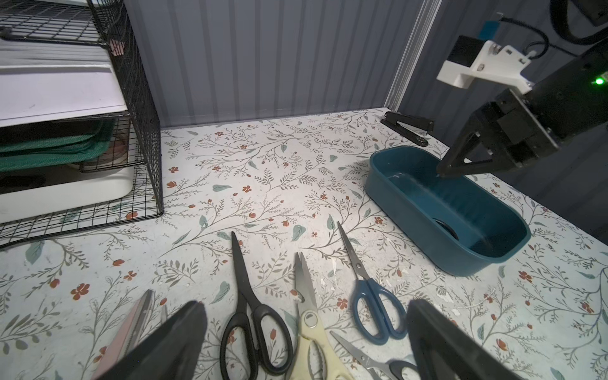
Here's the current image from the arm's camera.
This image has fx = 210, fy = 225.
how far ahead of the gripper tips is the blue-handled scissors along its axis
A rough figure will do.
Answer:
To be level with the blue-handled scissors, the gripper must still advance 13 cm.
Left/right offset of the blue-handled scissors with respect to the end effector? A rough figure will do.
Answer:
The sideways correction needed to align the end effector with the blue-handled scissors is 8 cm to the right.
